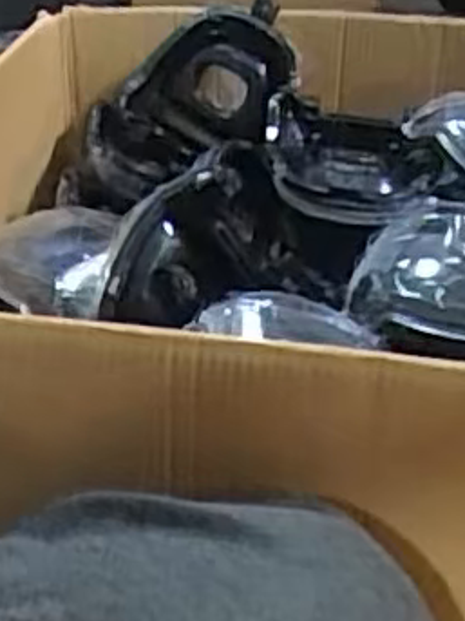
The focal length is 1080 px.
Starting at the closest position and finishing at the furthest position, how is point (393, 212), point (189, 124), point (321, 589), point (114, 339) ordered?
1. point (321, 589)
2. point (114, 339)
3. point (393, 212)
4. point (189, 124)

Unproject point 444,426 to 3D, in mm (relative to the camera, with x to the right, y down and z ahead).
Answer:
(102, 55, 531)

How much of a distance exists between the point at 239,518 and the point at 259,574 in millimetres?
31

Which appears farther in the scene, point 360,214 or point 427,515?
point 360,214

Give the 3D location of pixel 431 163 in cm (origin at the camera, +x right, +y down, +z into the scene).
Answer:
(14.4, -10.6, 77.9)

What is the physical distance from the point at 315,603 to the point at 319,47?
0.575 m

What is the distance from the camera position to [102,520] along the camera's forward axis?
0.511m

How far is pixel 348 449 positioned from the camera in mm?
547

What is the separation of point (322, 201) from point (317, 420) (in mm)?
232

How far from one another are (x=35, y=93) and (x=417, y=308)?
1.464 feet

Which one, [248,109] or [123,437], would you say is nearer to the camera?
[123,437]

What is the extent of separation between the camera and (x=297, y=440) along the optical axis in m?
0.547

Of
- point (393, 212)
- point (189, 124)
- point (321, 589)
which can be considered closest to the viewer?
point (321, 589)

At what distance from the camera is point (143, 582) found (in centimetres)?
46.9

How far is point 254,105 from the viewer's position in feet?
2.929

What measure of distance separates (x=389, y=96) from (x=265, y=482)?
48.8 cm

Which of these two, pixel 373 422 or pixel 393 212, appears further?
pixel 393 212

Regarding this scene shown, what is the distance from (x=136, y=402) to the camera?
1.787 feet

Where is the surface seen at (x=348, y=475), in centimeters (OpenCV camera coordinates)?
(5.8, 8.2, 55.3)

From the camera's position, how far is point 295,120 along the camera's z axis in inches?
32.77

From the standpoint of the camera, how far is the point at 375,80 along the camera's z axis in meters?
0.941

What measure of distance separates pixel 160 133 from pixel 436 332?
0.349 m

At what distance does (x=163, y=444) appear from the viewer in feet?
1.830
